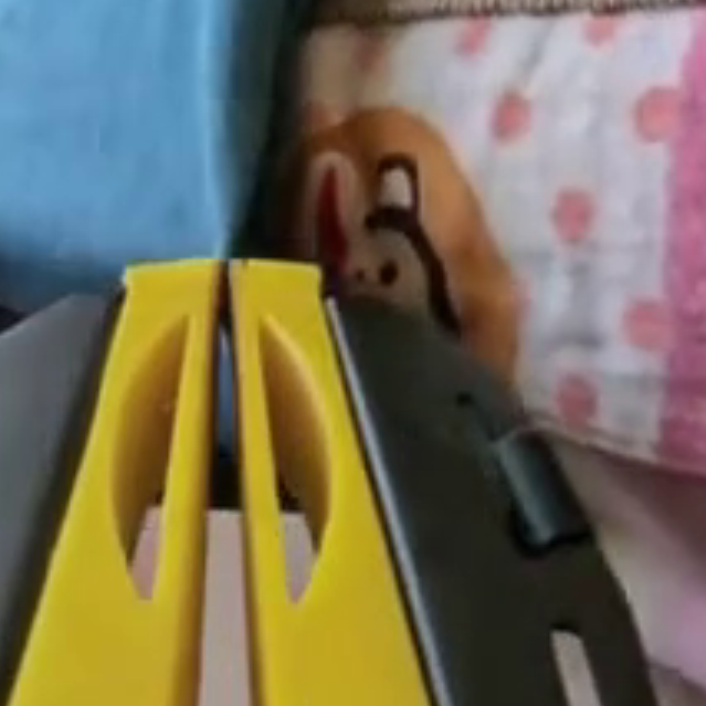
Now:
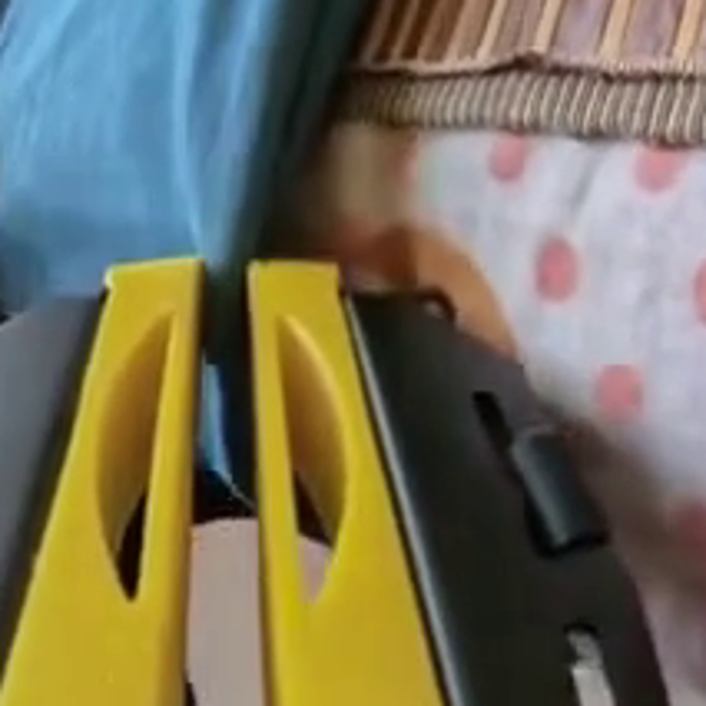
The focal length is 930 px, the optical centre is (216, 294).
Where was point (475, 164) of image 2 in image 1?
[440, 46]
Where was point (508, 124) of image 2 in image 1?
[472, 10]
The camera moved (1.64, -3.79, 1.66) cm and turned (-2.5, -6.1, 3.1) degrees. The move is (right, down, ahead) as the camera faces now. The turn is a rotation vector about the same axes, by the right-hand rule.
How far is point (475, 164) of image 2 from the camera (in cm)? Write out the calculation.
In image 1: (440, 46)
Lens distortion: too large to triangulate
Estimated depth ≈ 15.5 cm
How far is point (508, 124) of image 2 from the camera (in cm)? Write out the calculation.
In image 1: (472, 10)
Lens distortion: too large to triangulate
Estimated depth ≈ 14.7 cm
